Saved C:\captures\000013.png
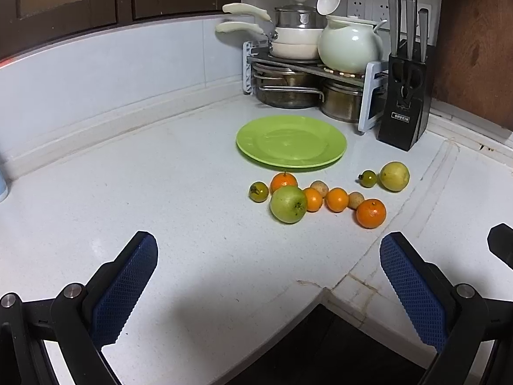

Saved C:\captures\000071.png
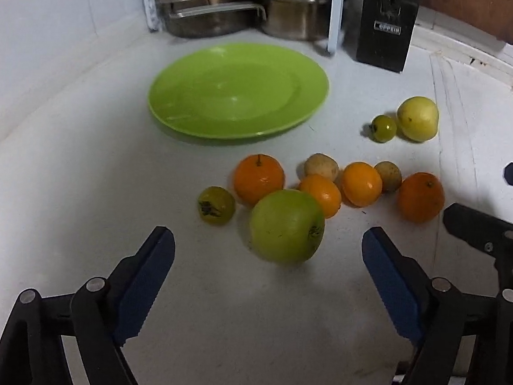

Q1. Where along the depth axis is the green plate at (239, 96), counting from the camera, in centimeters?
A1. 32.0 centimeters

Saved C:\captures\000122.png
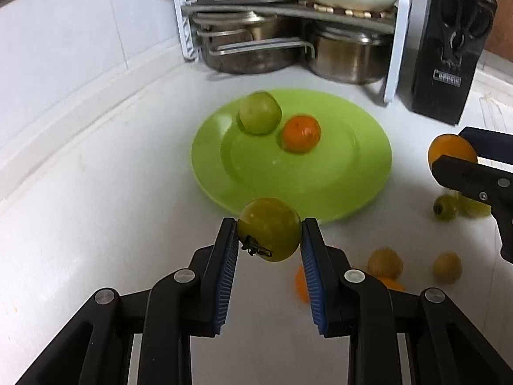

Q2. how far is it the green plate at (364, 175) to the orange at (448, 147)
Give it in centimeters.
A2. 12.7 centimeters

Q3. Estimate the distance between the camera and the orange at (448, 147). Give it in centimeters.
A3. 13.9 centimeters

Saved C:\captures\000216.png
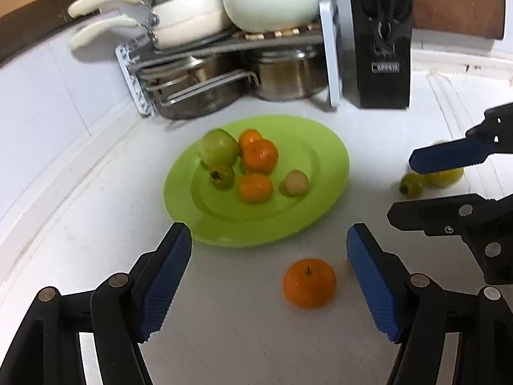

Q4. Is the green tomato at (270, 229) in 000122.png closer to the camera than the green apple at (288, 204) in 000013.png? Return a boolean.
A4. true

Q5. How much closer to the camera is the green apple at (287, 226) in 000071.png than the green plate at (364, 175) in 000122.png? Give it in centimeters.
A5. 10.6 centimeters

